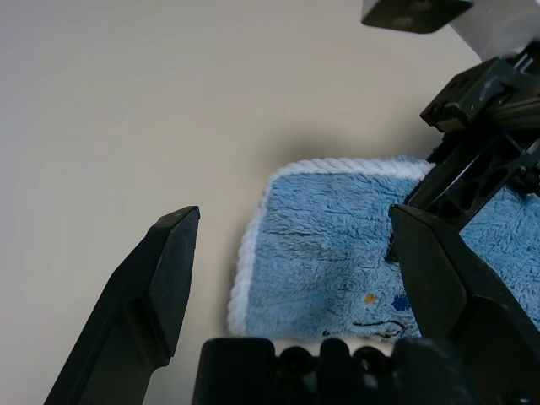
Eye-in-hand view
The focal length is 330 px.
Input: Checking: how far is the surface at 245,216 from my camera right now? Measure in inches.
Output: ~9.5 inches
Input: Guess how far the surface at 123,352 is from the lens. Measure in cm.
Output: ~7.2 centimetres
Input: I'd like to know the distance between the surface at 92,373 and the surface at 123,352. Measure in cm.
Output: ~1.1 centimetres
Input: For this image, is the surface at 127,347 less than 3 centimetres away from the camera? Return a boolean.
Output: False
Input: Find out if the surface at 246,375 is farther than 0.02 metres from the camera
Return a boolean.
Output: True
